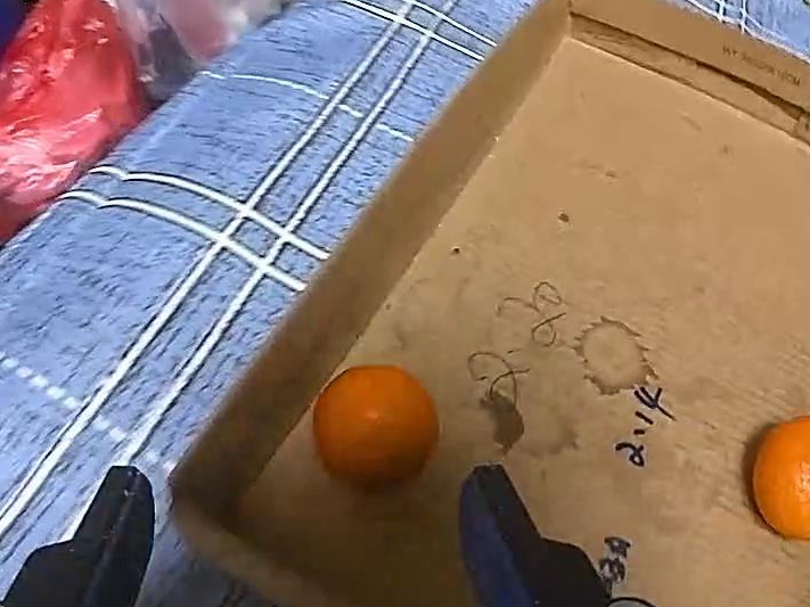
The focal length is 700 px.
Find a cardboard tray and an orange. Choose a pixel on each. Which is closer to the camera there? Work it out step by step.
Cardboard tray: at (655, 243), depth ≈ 23.1 cm
Orange: at (370, 417), depth ≈ 16.1 cm
Compare the depths: 16.1 < 23.1
Closer: orange
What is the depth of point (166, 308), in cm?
20.5
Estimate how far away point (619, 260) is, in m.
0.225
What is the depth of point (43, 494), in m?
0.168
